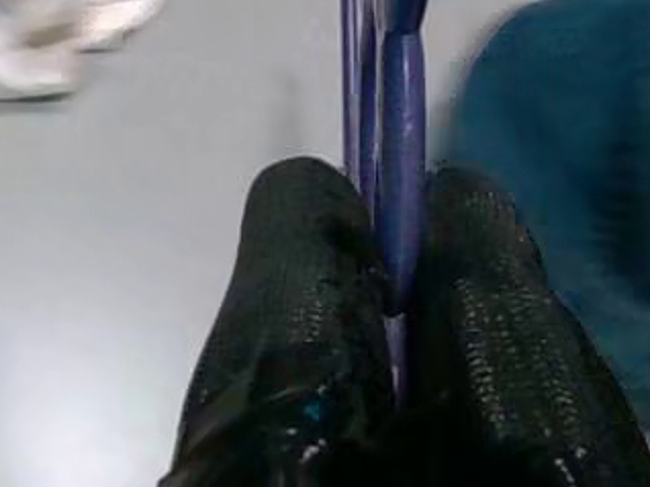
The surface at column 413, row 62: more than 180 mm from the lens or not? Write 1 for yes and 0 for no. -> 0
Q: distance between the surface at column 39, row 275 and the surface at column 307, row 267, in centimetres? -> about 24.9 cm
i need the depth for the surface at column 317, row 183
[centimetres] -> about 8.3 cm
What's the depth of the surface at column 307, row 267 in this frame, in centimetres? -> about 7.1 cm
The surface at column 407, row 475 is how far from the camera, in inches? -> about 2.6 in
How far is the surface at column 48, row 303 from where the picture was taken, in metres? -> about 0.288 m
